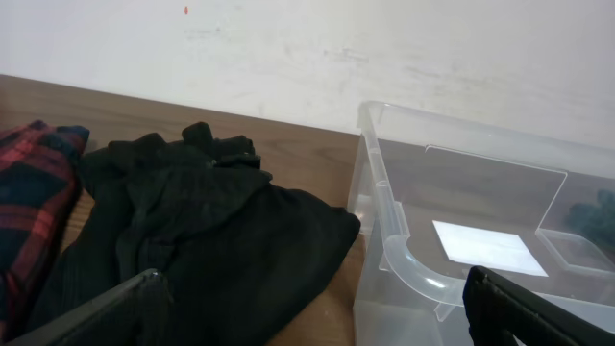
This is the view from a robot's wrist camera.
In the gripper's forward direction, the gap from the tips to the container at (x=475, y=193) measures 30.0 centimetres.
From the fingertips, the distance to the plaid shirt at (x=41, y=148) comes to 36.3 centimetres.
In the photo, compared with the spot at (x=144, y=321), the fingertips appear higher.
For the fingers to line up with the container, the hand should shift 22.7 centimetres to the right.
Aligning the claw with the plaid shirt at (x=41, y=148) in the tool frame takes 27.8 centimetres to the left and 4.6 centimetres down.
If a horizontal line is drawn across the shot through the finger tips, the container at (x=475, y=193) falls above it.
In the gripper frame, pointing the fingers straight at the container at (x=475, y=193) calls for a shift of 22.7 centimetres to the right and 13.9 centimetres down.
